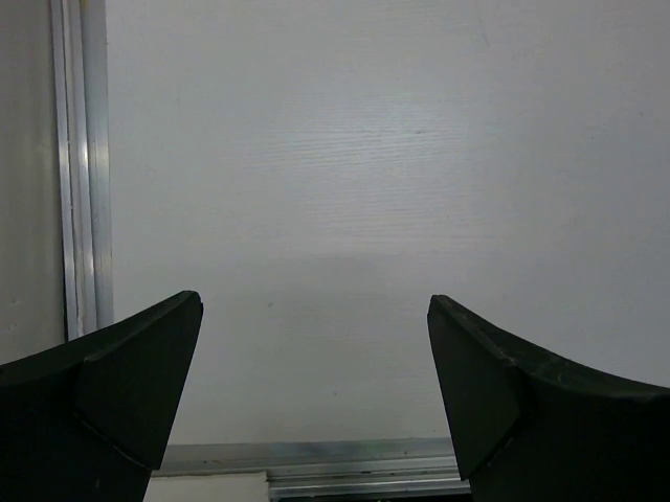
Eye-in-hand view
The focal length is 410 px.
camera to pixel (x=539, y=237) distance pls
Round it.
15 in

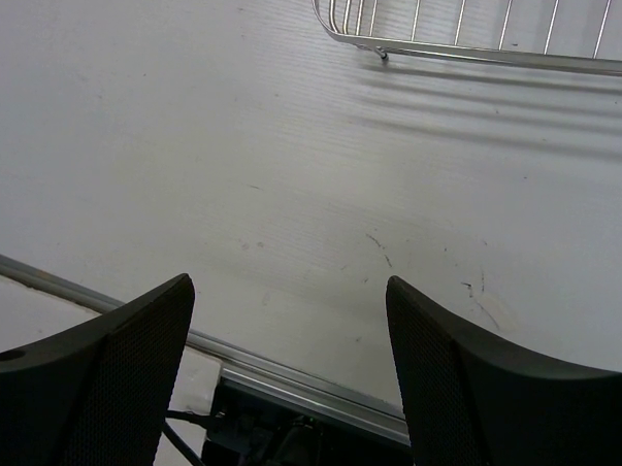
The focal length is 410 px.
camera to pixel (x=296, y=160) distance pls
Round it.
14 in

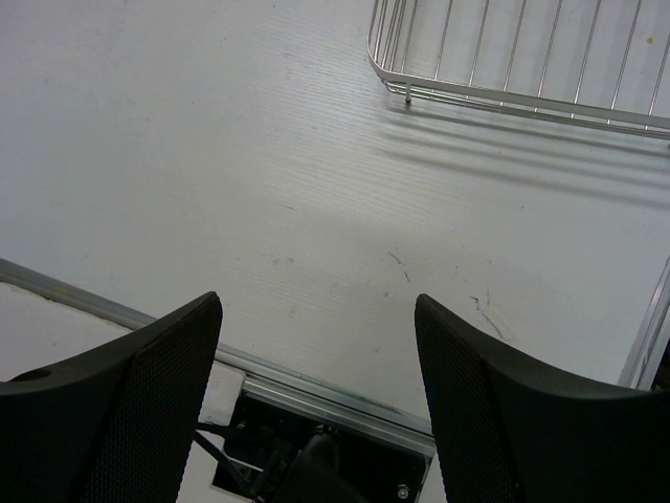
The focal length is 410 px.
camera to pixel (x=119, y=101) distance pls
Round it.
17 in

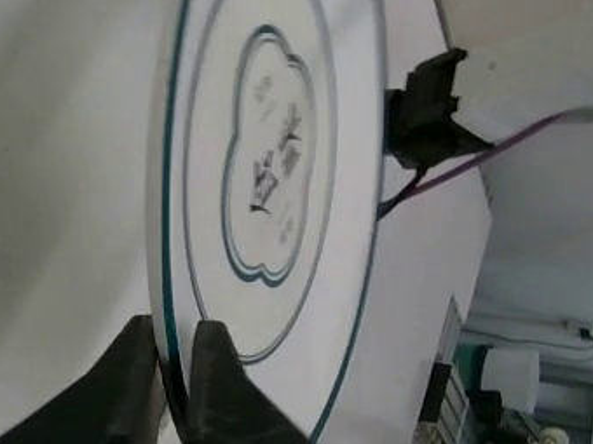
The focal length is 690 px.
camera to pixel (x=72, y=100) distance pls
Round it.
15 in

